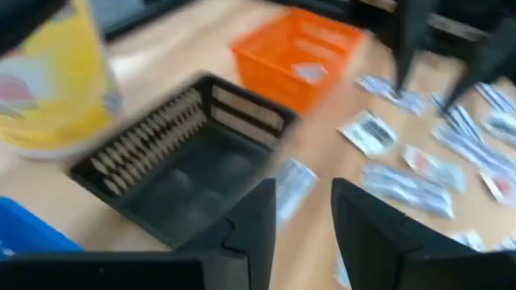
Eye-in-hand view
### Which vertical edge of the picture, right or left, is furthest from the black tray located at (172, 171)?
right

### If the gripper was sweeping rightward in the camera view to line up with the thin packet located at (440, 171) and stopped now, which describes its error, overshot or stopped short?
stopped short

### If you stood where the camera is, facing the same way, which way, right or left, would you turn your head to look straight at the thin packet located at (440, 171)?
right

